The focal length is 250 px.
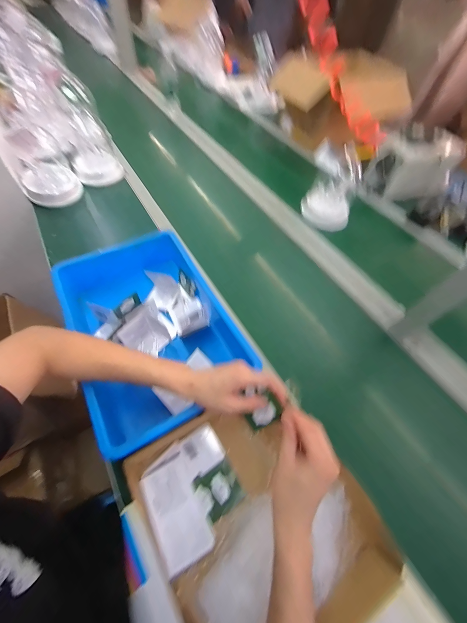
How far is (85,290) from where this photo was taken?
57.5 centimetres

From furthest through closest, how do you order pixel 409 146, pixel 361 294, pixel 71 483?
pixel 71 483 → pixel 409 146 → pixel 361 294

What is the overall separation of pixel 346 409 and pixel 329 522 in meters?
0.216

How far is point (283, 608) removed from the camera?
0.262m

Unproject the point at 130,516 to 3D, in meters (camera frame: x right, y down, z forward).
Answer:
(-0.155, 0.310, 0.379)

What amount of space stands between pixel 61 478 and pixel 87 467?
0.270 ft

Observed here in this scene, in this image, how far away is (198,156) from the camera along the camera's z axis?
1.116 metres

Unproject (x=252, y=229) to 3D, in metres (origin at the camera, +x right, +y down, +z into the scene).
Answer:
(0.061, -0.267, 0.816)

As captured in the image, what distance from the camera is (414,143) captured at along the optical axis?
78.8cm

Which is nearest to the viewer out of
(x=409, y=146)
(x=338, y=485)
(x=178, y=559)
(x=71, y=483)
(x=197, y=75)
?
(x=178, y=559)

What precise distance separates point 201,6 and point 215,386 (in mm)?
2445

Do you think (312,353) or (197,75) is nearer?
(312,353)

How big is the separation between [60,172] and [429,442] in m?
1.121

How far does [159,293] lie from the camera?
598mm

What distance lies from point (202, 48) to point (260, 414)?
217.0cm

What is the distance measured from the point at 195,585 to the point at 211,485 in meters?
0.113

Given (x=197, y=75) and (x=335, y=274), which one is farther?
(x=197, y=75)

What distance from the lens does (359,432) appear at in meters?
0.469

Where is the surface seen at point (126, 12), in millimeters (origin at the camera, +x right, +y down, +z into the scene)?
(-701, -1952, 1632)

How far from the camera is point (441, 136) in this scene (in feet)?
2.478

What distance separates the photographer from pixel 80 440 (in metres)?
0.972

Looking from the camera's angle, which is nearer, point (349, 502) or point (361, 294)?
point (349, 502)

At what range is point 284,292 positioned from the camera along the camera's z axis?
2.581ft
